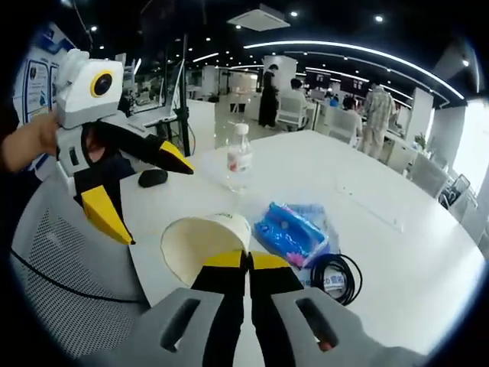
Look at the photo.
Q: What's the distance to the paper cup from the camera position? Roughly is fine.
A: 12 cm
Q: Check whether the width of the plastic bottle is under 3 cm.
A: No
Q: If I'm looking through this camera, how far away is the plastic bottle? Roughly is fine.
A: 37 cm
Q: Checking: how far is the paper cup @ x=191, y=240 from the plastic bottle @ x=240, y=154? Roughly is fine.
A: 27 cm
